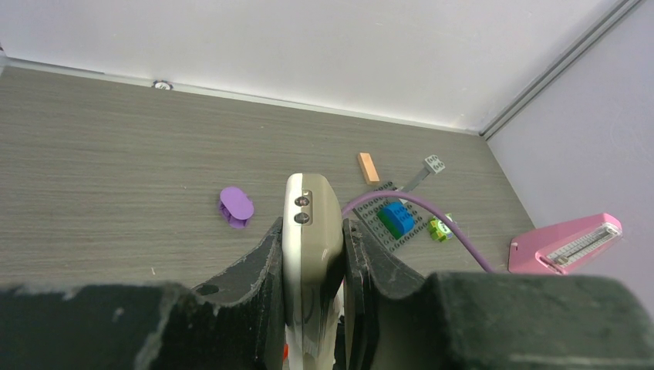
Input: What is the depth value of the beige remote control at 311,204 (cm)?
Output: Roughly 11.8 centimetres
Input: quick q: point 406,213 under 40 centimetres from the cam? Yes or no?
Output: No
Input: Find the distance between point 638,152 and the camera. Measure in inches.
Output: Roughly 27.3 inches
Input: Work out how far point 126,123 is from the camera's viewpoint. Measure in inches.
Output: Roughly 22.4 inches
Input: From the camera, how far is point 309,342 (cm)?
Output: Roughly 11.7 centimetres
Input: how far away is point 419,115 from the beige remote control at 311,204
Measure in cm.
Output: Roughly 85.8 centimetres
